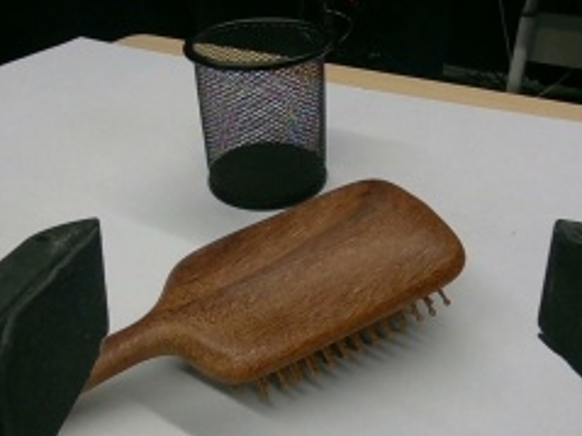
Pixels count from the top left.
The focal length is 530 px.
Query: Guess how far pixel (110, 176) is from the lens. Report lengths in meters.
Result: 0.382m
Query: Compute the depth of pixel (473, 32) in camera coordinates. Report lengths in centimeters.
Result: 178.5cm
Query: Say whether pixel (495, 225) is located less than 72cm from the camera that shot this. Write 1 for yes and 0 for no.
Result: 1
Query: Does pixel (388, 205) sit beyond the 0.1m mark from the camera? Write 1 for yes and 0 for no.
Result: 1
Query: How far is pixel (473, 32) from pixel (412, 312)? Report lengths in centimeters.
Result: 175.2cm
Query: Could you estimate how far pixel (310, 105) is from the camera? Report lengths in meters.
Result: 0.318m
